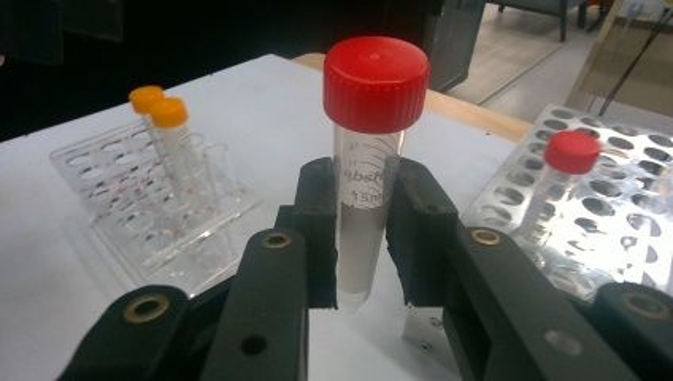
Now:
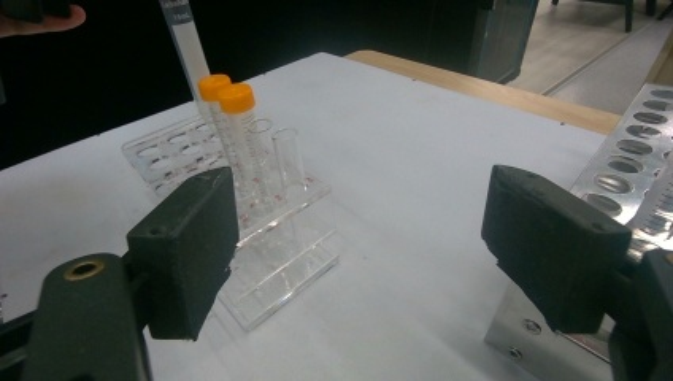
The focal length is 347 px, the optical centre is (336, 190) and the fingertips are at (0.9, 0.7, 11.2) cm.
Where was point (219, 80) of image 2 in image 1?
[153, 92]
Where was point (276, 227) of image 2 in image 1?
[210, 237]
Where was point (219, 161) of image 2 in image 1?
[156, 169]
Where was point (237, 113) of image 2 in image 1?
[169, 127]
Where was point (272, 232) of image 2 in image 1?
[206, 242]
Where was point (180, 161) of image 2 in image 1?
[113, 170]
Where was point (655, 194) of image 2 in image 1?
[538, 206]
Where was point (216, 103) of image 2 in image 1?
[149, 117]
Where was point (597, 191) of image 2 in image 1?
[497, 201]
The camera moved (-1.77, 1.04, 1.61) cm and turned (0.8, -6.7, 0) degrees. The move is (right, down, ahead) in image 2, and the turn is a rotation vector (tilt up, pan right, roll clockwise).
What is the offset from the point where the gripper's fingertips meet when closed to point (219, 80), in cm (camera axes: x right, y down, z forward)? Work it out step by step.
Match in image 1: (153, 92)
Lens distortion: small
Without the rotation = (153, 92) rotated by (-0.8, 6.7, 0) degrees = (203, 102)
Disparity in y = 102 - 80 = 22 px
Pixels from centre = 102 - 190 = -88 px
Depth = (focal length * move down - pixels from centre * move ahead) / disparity = (347 * 1.04 - (-88) * 1.61) / 22 = (360.88 - (-141.68)) / 22 = 502.56 / 22 = 22.8 cm
Right of the camera = (x - centre x) * depth / focal length = (219 - 336) * 22.8 / 347 = -7.7 cm
Down from the camera = (y - centre y) * depth / focal length = (80 - 190) * 22.8 / 347 = -7.2 cm
From the fingertips = (right, down, depth) - fingertips = (-7.7, -7.2, 22.8) - (0.9, 0.7, 11.2) = (-8.6, -7.9, 11.6) cm
Is that point where the fingertips would close? no
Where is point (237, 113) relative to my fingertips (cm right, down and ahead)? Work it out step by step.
Match in image 1: (169, 127)
Lens distortion: small
Without the rotation = (169, 127) rotated by (-0.8, 6.7, 0) degrees = (217, 135)
Disparity in y = 135 - 113 = 22 px
Pixels from centre = 135 - 190 = -55 px
Depth = (focal length * move down - pixels from centre * move ahead) / disparity = (347 * 1.04 - (-55) * 1.61) / 22 = (360.88 - (-88.55)) / 22 = 449.43 / 22 = 20.4 cm
Right of the camera = (x - centre x) * depth / focal length = (237 - 336) * 20.4 / 347 = -5.8 cm
Down from the camera = (y - centre y) * depth / focal length = (113 - 190) * 20.4 / 347 = -4.5 cm
From the fingertips = (right, down, depth) - fingertips = (-5.8, -4.5, 20.4) - (0.9, 0.7, 11.2) = (-6.7, -5.2, 9.2) cm
Is that point where the fingertips would close? no
